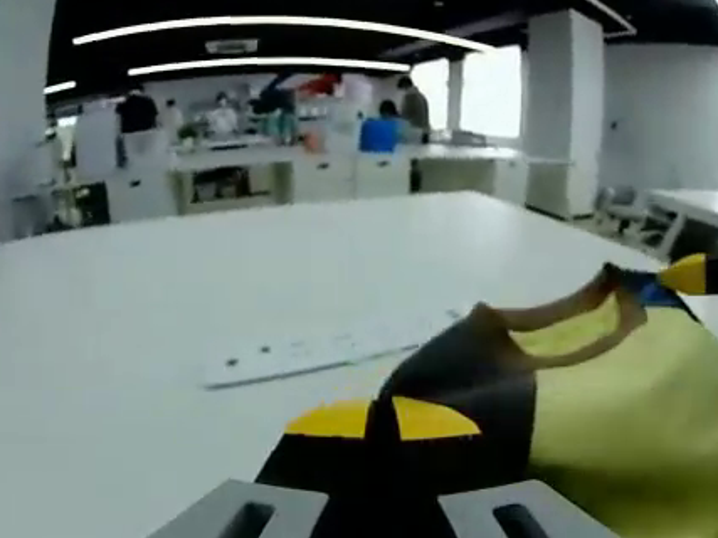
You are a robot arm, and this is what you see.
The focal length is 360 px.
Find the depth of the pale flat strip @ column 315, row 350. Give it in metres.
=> 0.316 m
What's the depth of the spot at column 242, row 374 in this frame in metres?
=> 0.281 m
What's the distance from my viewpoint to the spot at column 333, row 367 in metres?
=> 0.294 m
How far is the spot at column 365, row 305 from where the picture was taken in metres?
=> 0.397 m
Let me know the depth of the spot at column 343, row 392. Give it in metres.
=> 0.265 m
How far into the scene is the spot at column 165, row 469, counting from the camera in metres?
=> 0.180 m
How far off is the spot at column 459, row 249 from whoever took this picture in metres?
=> 0.560 m
